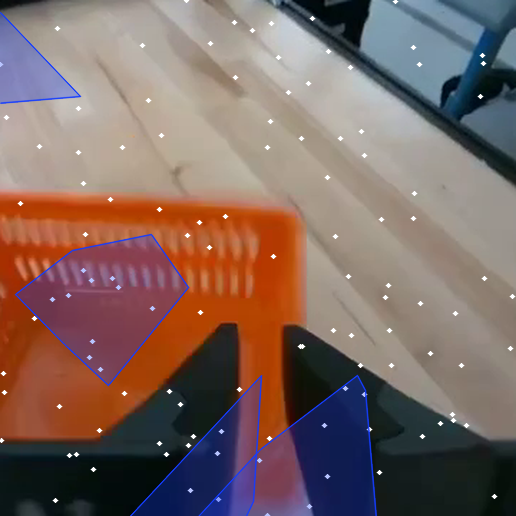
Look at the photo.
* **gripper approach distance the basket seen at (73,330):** 10 cm
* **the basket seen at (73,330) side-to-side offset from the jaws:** 8 cm left
